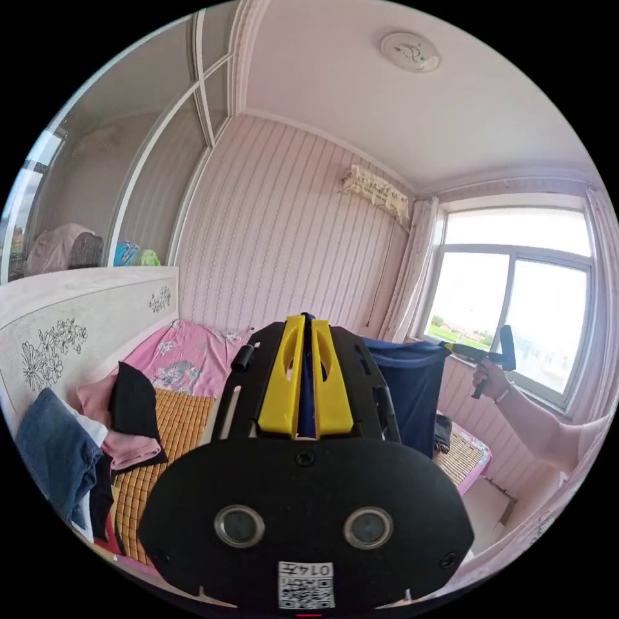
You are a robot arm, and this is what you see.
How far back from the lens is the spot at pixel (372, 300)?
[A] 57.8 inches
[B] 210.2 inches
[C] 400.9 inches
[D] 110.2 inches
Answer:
[D]
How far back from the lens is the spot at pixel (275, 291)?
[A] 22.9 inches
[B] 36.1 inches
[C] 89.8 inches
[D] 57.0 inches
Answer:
[C]
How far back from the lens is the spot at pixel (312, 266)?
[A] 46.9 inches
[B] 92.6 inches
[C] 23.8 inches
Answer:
[B]
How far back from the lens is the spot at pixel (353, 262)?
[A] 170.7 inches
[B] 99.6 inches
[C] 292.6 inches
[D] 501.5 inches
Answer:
[B]
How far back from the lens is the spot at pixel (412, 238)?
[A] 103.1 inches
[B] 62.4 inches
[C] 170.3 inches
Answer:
[A]
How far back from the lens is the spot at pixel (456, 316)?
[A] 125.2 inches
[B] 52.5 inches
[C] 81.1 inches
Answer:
[C]
